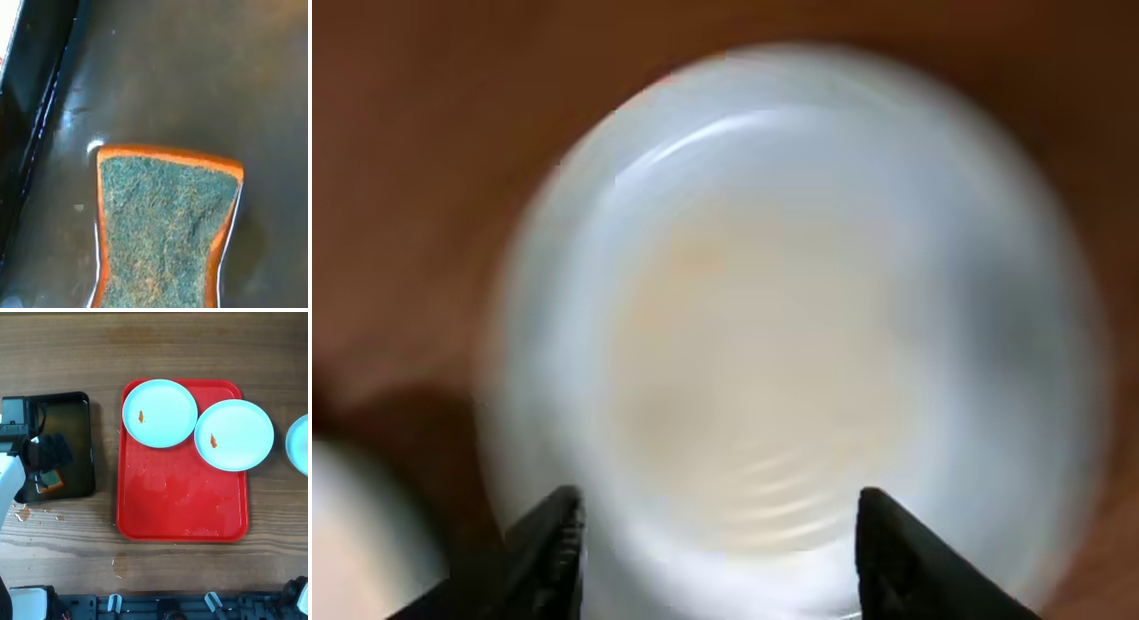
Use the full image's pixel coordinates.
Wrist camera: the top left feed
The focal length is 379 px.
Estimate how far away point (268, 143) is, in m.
0.157
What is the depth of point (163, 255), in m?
0.131
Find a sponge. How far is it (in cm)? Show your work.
Position in the image: (159, 273)
Opposite edges: (98, 268), (217, 280)
Size in the image = sqrt((217 - 98)**2 + (280 - 268)**2) = 120 px
True size ~ 4.2 cm
Distance = focal length * true size / size in the image = 379 * 4.2 / 120 = 13.3 cm
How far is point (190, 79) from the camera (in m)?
0.153
